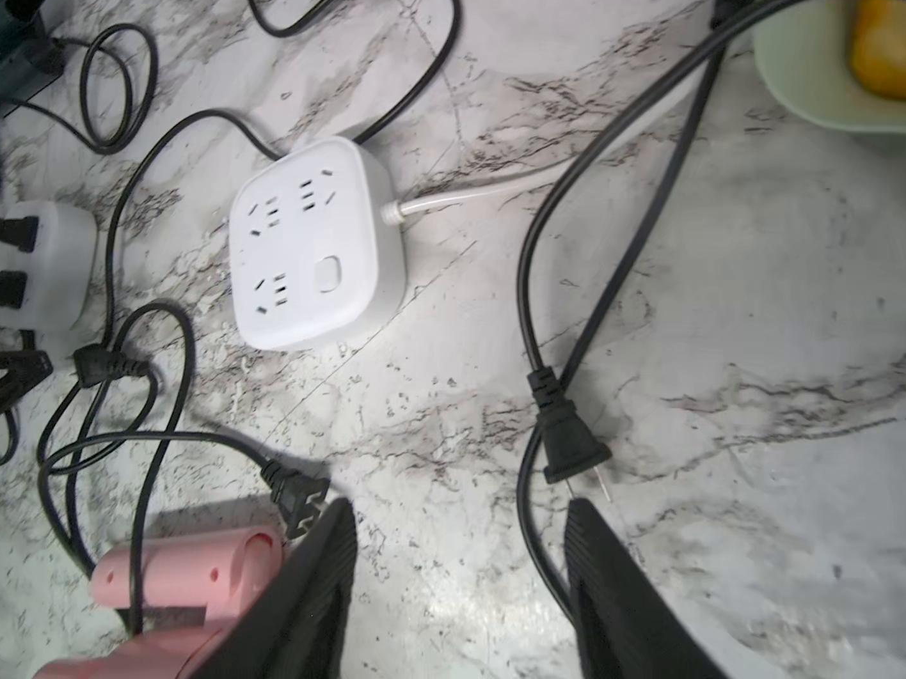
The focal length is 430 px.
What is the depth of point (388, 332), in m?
0.23
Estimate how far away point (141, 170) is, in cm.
34.8
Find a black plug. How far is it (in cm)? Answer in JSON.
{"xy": [100, 363], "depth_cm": 30.5}
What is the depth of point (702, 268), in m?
0.18
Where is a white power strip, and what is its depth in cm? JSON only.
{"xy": [317, 254], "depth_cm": 22.3}
